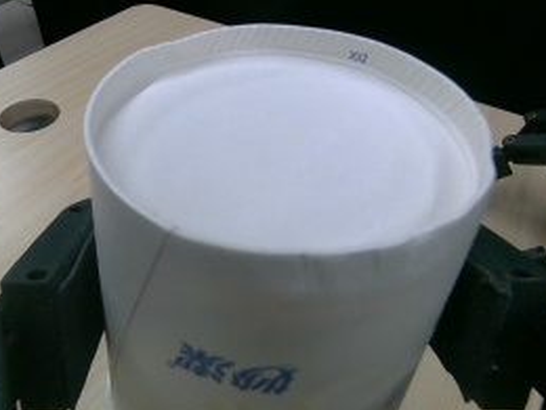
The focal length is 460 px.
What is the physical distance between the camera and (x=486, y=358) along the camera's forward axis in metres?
0.075

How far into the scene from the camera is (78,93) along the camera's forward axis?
386 millimetres

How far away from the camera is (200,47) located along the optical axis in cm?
7.7

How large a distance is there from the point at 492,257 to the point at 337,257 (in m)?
0.042

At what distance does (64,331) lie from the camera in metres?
0.067

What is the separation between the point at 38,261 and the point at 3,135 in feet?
1.059

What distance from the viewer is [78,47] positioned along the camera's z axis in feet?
1.461

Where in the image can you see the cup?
[282, 249]

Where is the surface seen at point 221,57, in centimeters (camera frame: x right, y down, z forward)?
(-0.9, -2.6, 8.0)

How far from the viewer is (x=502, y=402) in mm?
78

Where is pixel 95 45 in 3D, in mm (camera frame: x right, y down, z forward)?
(-185, -167, 451)

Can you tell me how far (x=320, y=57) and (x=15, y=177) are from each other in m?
0.293

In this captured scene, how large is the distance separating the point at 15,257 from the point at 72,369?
22.3 centimetres

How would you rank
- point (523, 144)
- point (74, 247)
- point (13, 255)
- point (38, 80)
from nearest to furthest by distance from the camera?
point (74, 247) < point (13, 255) < point (523, 144) < point (38, 80)

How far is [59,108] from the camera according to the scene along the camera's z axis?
36.8cm

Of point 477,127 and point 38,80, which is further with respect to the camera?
point 38,80

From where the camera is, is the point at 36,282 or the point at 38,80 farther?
the point at 38,80

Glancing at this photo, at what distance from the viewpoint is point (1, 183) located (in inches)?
11.69
